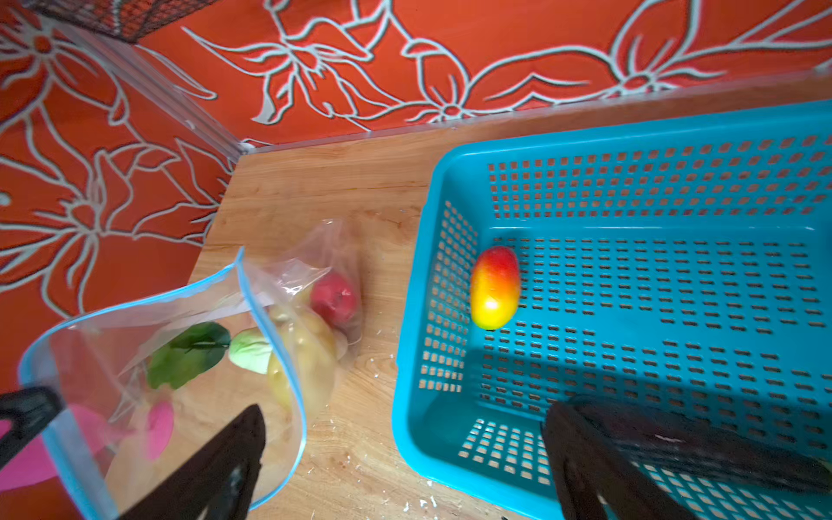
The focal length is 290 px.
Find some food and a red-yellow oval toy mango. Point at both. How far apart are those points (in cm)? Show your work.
Food: pixel (333, 298), depth ≈ 34.0 cm
Red-yellow oval toy mango: pixel (495, 275), depth ≈ 28.8 cm
Gap across the image ≈ 17.5 cm
Depth gap = 34.0 - 28.8 = 5.2 cm
Total distance = sqrt(gap across the image^2 + depth gap^2) = sqrt(17.5^2 + 5.2^2) = 18.3 cm
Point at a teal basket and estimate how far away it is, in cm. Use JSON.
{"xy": [665, 226], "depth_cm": 28.8}
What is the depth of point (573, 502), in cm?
8.1
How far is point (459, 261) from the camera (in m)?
0.309
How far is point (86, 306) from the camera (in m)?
0.475
